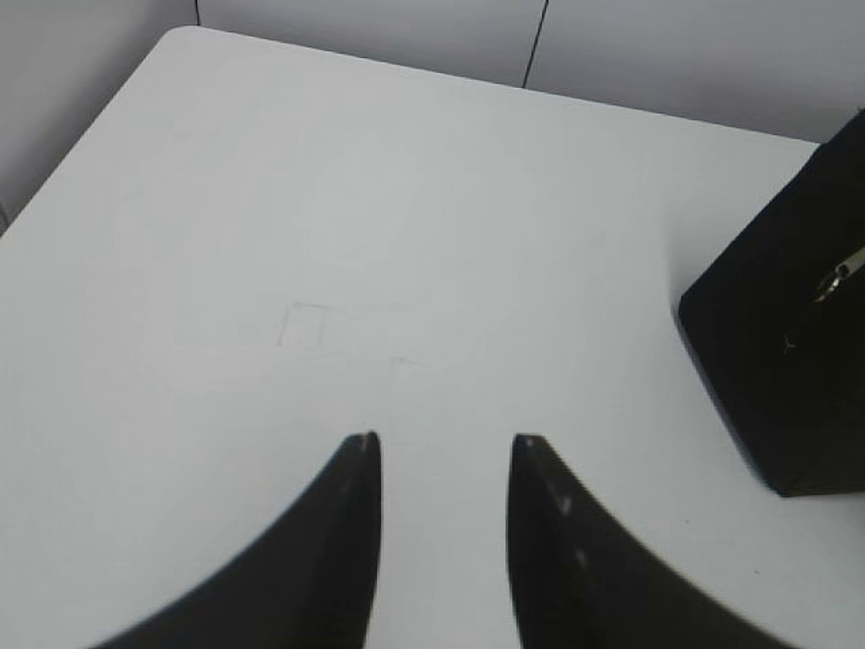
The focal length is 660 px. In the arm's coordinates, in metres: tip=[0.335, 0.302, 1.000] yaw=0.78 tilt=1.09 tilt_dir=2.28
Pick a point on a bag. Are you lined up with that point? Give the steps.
Bag: at (791, 352)
Where the gripper would land if lowered vertically: below the image
Error right in the image ~ 0.222 m
Error up in the image ~ 0.179 m
Image right, in the arm's axes = (cos(yaw), sin(yaw)) = (cos(0.78), sin(0.78)) = (0.711, 0.703)
Image up, in the arm's axes = (-sin(yaw), cos(yaw)) = (-0.703, 0.711)
Move = error right * image right + error up * image up = 0.222 * (0.711, 0.703) + 0.179 * (-0.703, 0.711) = (0.032, 0.283) m
Goal = tip + move = (0.335, 0.302) + (0.032, 0.283) = (0.367, 0.585) m
Length of the move = sqrt(0.032**2 + 0.283**2) = 0.285 m
Lined up (within 0.02 m)? 0.285 >= 0.02, so no
